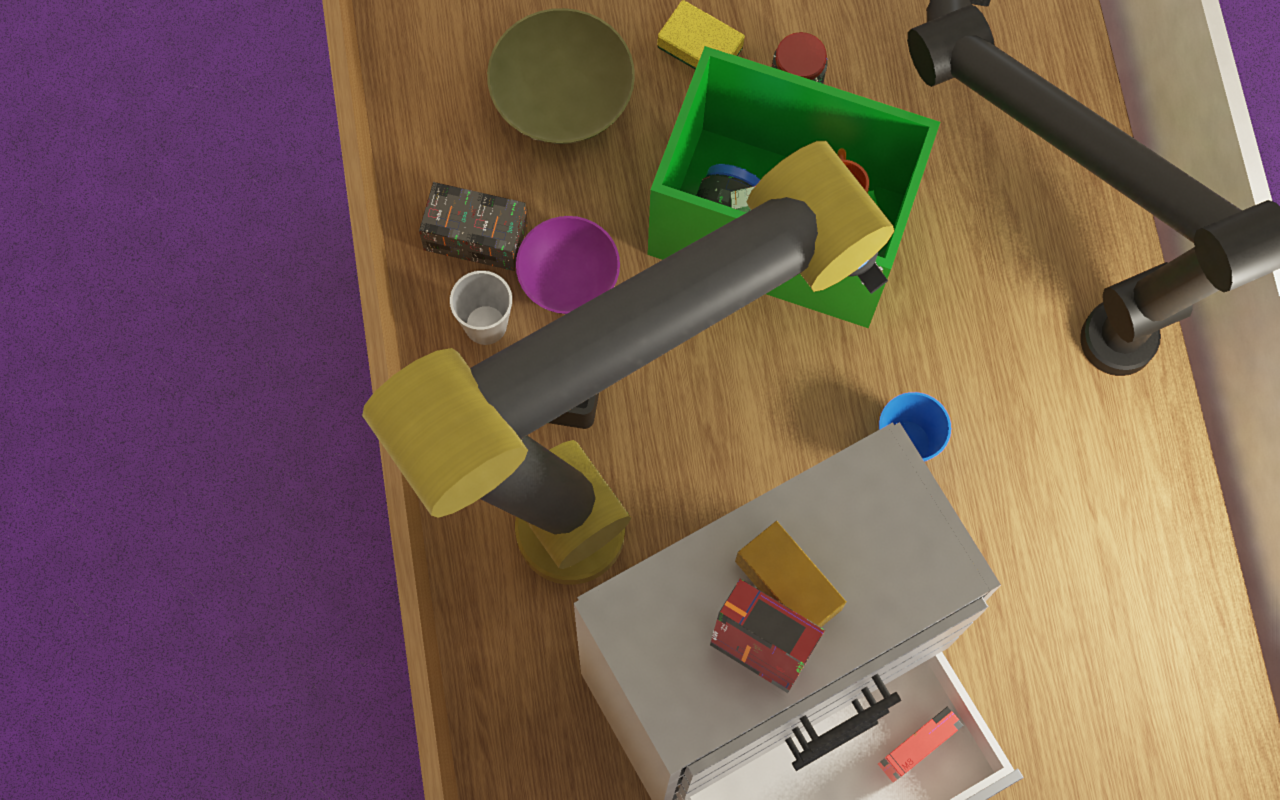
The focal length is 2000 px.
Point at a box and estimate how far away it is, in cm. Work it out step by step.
Location: (920, 744)
Endpoints: (885, 773), (954, 716)
Apparent size = √((954 - 885)² + (773 - 716)²) = 89 px
Real size ≈ 10.1 cm
Depth = focal length · real size / apparent size = 2000 · 10.1 / 89 = 227.0 cm
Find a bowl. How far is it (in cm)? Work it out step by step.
Location: (567, 263)
Endpoints: (521, 286), (609, 237)
Apparent size = √((609 - 521)² + (286 - 237)²) = 101 px
Real size ≈ 13.0 cm
Depth = focal length · real size / apparent size = 2000 · 13.0 / 101 = 257.4 cm
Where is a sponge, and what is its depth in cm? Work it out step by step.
Location: (695, 34)
Endpoints: (687, 64), (713, 18)
Apparent size = √((713 - 687)² + (64 - 18)²) = 53 px
Real size ≈ 7.2 cm
Depth = focal length · real size / apparent size = 2000 · 7.2 / 53 = 271.7 cm
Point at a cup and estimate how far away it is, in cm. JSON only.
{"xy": [482, 306], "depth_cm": 256.3}
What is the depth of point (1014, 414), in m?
2.536
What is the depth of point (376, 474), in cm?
342.3
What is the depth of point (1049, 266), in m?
2.593
